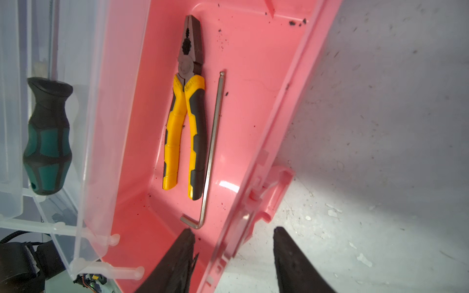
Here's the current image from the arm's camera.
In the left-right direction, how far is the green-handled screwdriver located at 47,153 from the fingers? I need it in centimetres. 17.6 cm left
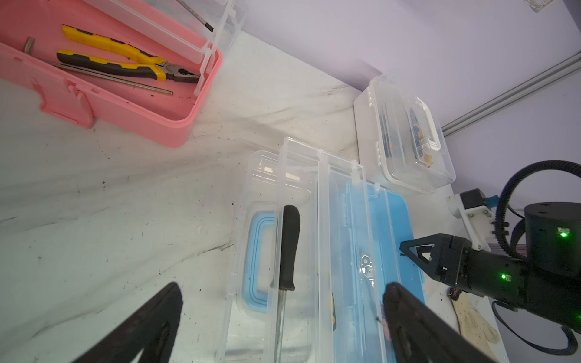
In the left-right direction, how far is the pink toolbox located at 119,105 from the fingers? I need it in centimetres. 18.7 cm left
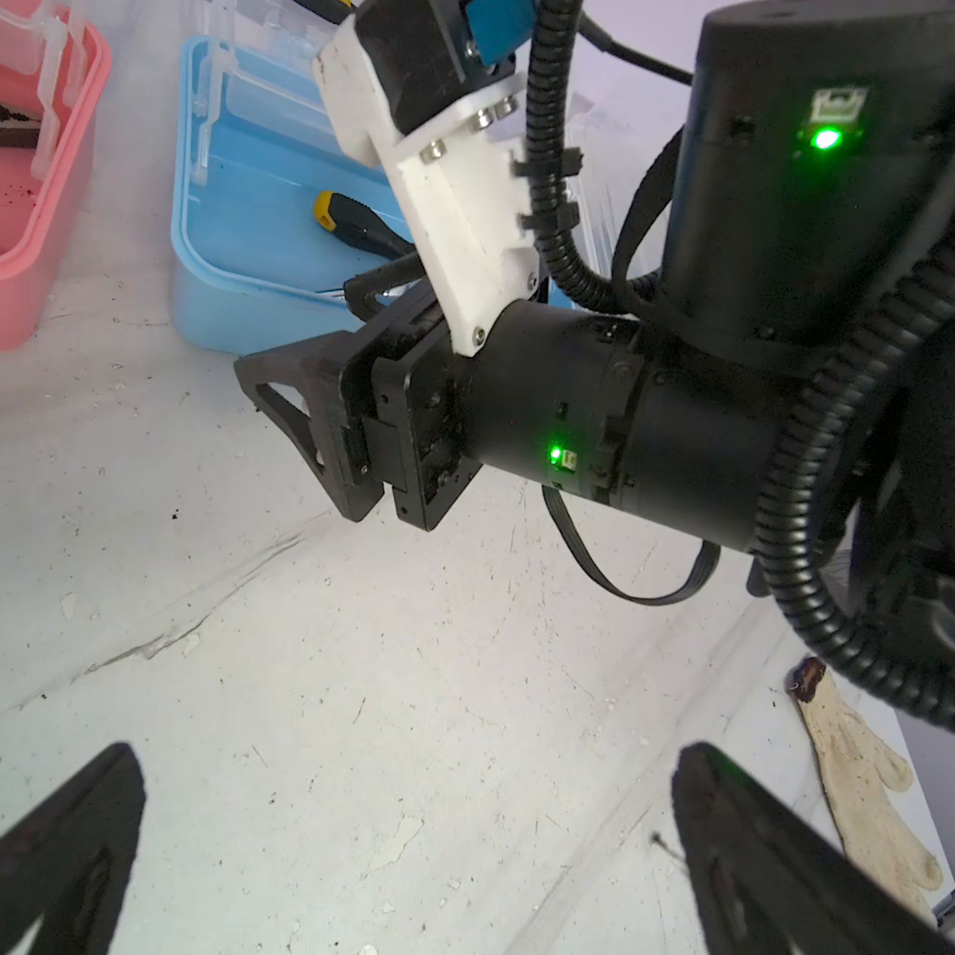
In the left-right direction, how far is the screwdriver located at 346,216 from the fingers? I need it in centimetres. 5.0 cm left
